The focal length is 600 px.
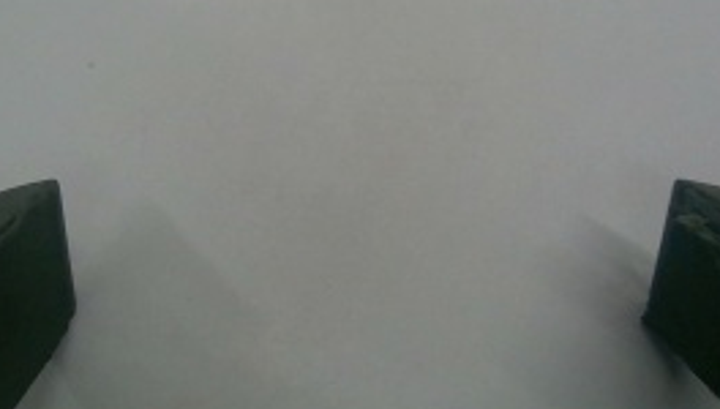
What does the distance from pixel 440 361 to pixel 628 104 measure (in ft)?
0.207

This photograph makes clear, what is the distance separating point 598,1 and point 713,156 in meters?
0.040

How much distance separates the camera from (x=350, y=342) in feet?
0.328

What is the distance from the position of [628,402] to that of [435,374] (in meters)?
0.031

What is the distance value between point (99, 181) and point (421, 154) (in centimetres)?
6.0

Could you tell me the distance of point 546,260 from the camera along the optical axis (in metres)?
0.107

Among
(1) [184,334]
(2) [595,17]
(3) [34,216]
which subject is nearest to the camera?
(3) [34,216]

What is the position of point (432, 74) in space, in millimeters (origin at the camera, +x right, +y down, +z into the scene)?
(14, -26, 119)

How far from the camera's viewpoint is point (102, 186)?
106mm

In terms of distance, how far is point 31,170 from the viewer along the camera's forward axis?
10.7 cm

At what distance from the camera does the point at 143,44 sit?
0.117 metres

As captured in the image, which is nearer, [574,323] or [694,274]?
[694,274]

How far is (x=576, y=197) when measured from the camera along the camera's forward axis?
0.367 feet

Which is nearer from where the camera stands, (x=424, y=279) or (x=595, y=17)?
(x=424, y=279)

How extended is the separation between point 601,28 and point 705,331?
2.76 inches

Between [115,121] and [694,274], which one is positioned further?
[115,121]

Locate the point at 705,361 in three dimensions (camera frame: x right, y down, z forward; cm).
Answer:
(4.4, 2.0, 8.2)

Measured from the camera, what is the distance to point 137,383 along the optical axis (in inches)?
3.74

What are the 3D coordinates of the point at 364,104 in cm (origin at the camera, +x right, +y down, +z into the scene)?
(0.1, -2.0, 11.5)

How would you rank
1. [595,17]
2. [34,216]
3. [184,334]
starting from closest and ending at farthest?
[34,216] → [184,334] → [595,17]

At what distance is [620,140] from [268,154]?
2.63 inches

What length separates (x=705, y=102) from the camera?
12.1 centimetres

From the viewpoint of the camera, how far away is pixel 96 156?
0.354 ft
